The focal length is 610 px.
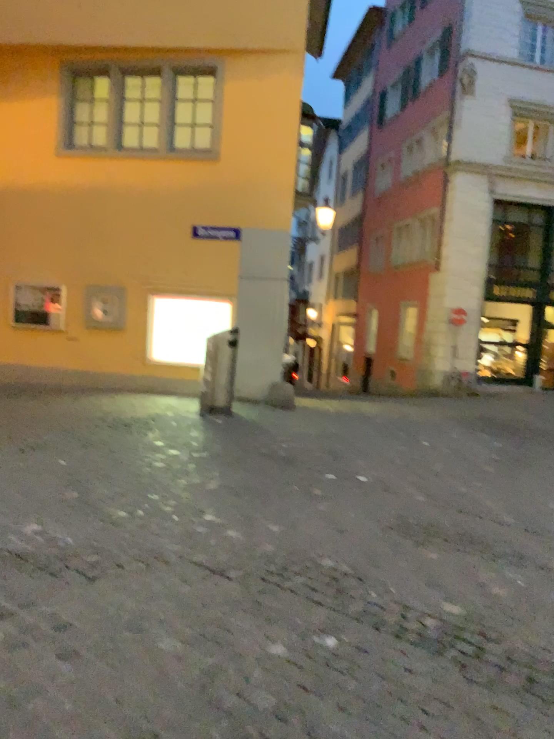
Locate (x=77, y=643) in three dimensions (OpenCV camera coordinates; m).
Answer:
(-0.77, 1.10, 2.39)

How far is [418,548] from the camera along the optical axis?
12.0 feet

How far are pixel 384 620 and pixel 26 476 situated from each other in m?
3.06

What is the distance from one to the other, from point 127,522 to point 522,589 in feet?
7.53

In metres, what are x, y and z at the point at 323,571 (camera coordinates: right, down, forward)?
(0.25, 1.11, 3.23)

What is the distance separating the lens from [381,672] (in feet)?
7.56

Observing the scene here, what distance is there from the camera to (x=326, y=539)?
3717 millimetres

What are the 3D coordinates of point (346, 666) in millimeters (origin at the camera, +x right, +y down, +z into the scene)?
(267, 1157, 2326)

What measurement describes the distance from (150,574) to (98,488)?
1.54 metres

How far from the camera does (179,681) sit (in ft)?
7.14

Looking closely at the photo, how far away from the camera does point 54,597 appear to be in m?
2.77

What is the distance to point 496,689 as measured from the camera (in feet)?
7.38

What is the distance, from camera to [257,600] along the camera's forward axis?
2848mm

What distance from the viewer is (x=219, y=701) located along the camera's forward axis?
81.7 inches

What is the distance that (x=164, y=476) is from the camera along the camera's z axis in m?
4.88
